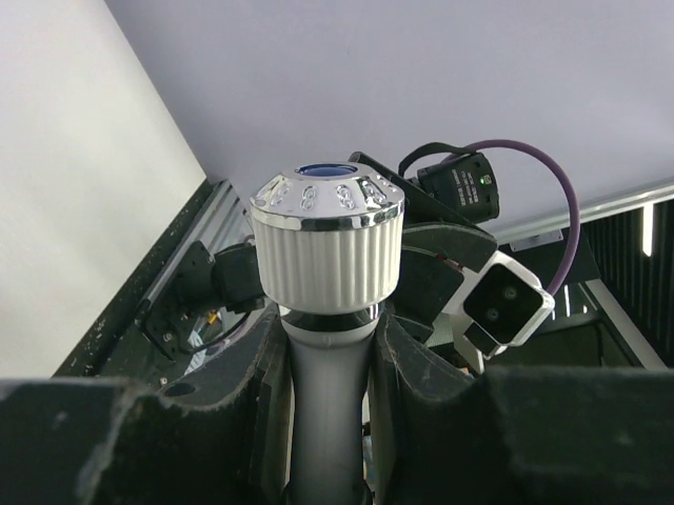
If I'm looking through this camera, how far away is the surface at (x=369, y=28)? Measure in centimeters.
66 centimeters
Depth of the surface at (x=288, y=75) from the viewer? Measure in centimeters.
70 centimeters
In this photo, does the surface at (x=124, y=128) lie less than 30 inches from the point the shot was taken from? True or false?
true
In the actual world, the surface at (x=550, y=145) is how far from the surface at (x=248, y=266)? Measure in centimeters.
59 centimeters
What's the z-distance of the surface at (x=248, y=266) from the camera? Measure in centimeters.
52 centimeters
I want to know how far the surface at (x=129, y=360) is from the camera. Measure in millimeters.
462 millimeters
